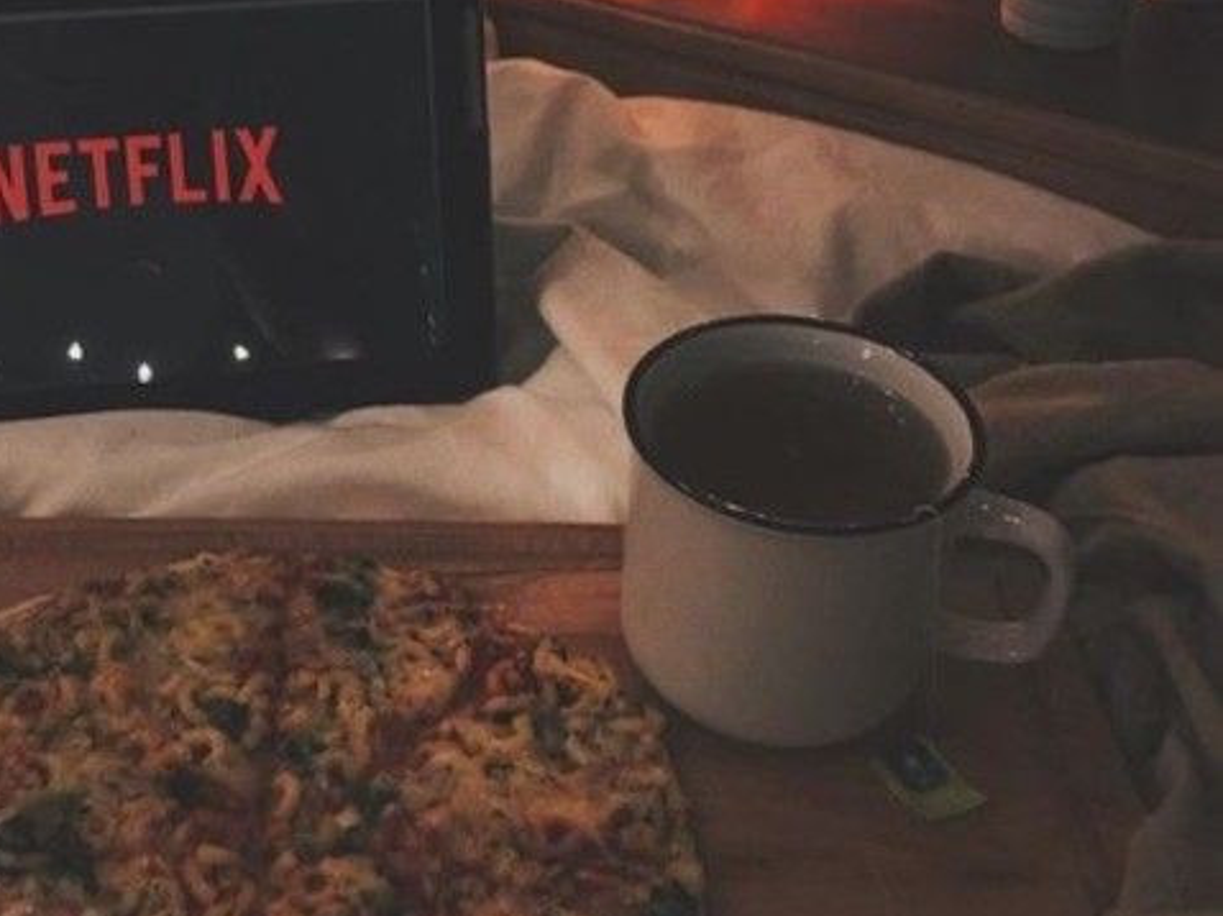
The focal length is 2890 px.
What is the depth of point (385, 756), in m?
0.849
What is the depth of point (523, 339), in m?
1.045
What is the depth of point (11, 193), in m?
0.991
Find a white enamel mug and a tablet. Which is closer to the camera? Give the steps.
White enamel mug: pixel (804, 579), depth ≈ 83.0 cm
Tablet: pixel (124, 180), depth ≈ 99.6 cm
Compare the depths: 83.0 < 99.6
Answer: white enamel mug
